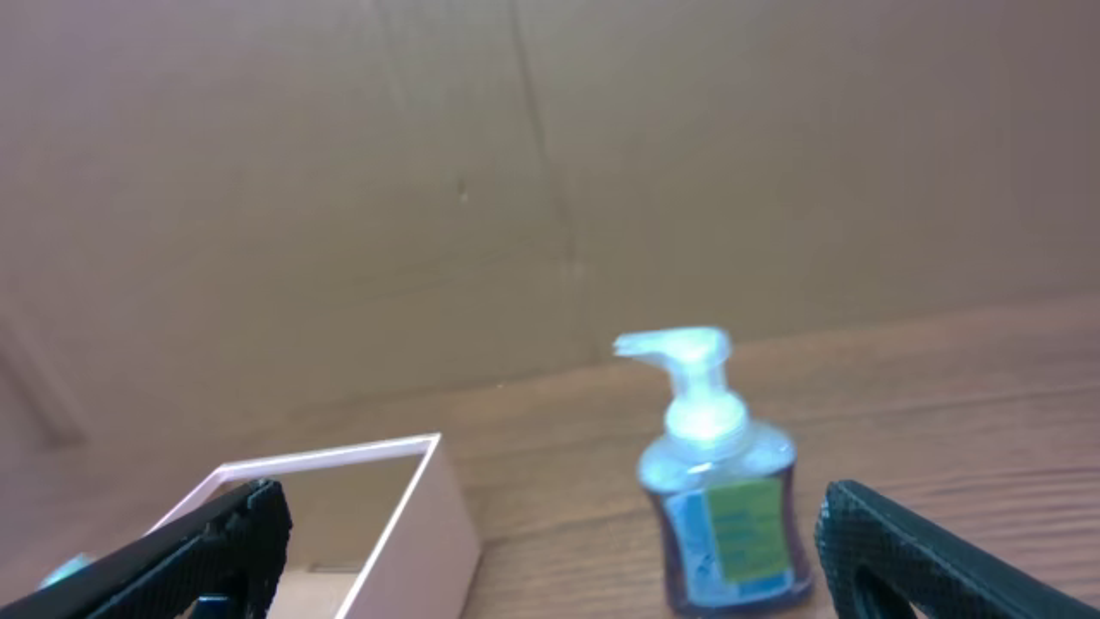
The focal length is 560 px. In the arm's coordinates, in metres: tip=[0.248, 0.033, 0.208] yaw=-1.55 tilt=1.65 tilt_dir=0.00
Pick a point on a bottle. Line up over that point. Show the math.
Bottle: at (715, 466)
Where the gripper would land: below the image
Offset right in the image ≈ 0.055 m
Offset up in the image ≈ 0.160 m
Image right, in the arm's axes = (cos(yaw), sin(yaw)) = (cos(-1.55), sin(-1.55)) = (0.021, -1.000)
Image up, in the arm's axes = (-sin(yaw), cos(yaw)) = (1.000, 0.021)
Move = offset right × image right + offset up × image up = 0.055 × (0.021, -1.000) + 0.160 × (1.000, 0.021) = (0.161, -0.052) m
Goal = tip + move = (0.248, 0.033) + (0.161, -0.052) = (0.409, -0.019) m
Distance to move = √(0.161² + (-0.052)²) = 0.169 m
Lined up already (within 0.02 m)? 0.169 ≥ 0.02, so no
